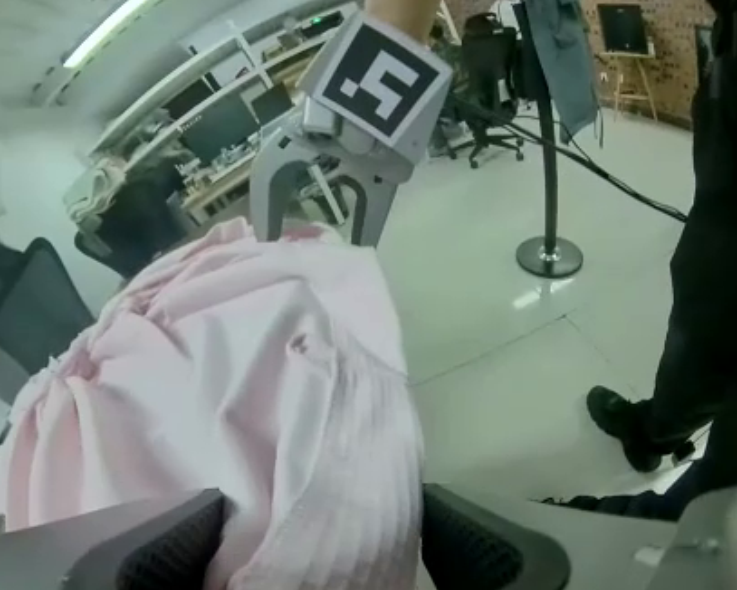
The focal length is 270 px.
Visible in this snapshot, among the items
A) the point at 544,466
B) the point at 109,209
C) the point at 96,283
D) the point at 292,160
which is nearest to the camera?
the point at 292,160

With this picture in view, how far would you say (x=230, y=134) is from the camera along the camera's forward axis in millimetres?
2056

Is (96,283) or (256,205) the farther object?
(96,283)

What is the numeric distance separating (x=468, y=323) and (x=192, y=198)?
2.063 metres

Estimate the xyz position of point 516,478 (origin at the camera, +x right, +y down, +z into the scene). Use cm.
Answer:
(40.9, 45.2, 58.9)

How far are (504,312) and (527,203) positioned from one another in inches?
34.02

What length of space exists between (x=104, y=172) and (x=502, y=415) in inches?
62.84

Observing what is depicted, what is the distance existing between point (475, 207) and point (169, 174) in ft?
8.274

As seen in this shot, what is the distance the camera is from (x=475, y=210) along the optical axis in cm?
163.7

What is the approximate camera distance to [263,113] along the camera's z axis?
6.542 feet

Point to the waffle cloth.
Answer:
(296, 422)

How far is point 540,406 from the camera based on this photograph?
711 mm

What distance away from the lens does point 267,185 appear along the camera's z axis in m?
0.204

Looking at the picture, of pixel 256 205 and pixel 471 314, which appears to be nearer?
pixel 256 205

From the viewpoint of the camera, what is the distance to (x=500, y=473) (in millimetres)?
613

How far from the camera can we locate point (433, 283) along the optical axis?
1.283 metres

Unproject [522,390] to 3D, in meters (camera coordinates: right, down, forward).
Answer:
(0.477, 0.269, 0.770)

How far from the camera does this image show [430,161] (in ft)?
8.519
